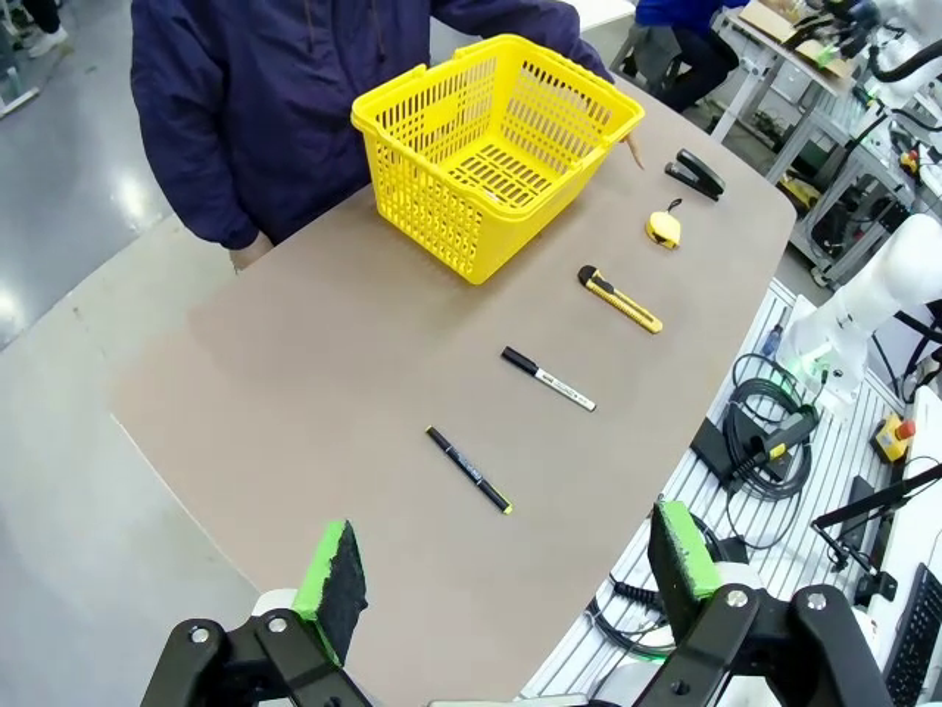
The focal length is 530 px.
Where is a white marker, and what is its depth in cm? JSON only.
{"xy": [515, 357], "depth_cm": 67.0}
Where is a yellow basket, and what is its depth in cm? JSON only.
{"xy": [486, 140], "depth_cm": 85.0}
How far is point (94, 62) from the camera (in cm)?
216.3
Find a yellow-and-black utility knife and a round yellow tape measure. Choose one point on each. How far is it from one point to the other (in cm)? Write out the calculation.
Yellow-and-black utility knife: at (590, 276), depth ~ 75.2 cm
Round yellow tape measure: at (663, 227), depth ~ 82.2 cm
Gap in the image plane ~ 17.2 cm
Depth gap = 82.2 - 75.2 = 7.0 cm
Straight-line distance = sqrt(gap in the image plane**2 + depth gap**2) = sqrt(17.2**2 + 7.0**2) = 18.6 cm
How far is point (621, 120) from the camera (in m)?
0.706
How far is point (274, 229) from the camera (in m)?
0.763
